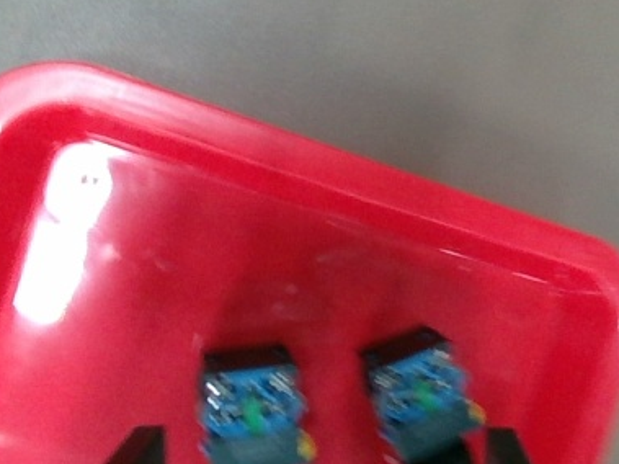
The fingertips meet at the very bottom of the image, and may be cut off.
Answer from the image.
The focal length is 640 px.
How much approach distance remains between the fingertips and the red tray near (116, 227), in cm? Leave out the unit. 6.5
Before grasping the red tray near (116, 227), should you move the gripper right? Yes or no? No.
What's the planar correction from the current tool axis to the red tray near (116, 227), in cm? 7.8 left / 5.0 up
